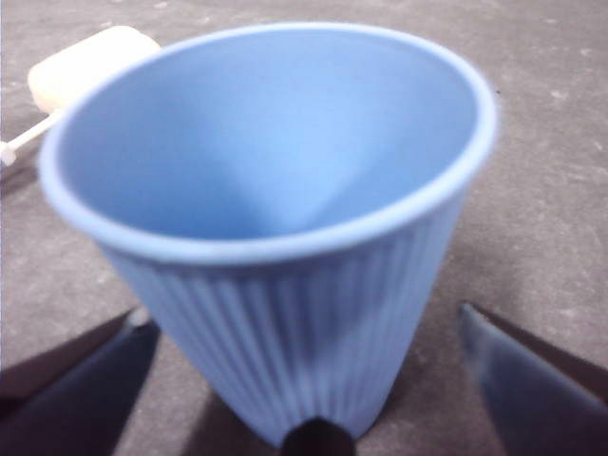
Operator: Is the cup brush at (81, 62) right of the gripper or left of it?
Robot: left
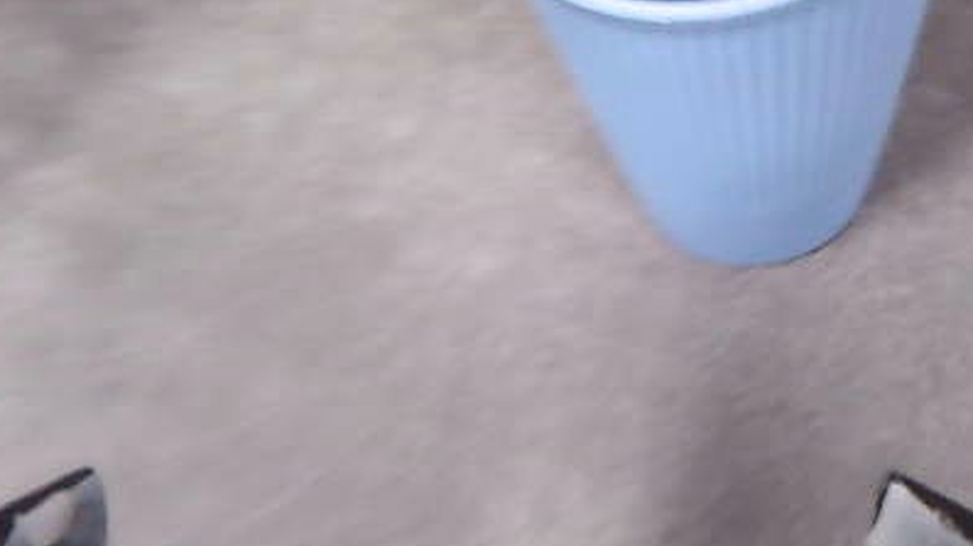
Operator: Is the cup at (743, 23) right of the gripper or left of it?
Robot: right
